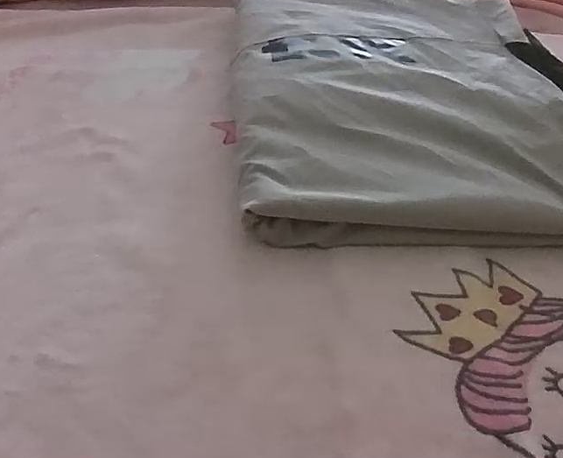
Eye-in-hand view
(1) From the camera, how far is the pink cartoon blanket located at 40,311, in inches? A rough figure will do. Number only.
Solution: 13
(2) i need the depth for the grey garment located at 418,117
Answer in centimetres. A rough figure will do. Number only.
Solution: 44
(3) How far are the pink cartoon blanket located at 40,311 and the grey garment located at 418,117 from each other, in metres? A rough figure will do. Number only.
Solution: 0.27
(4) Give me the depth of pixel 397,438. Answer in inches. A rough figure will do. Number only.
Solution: 11
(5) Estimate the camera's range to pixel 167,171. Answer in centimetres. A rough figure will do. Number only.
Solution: 45
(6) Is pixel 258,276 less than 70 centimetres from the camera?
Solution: yes
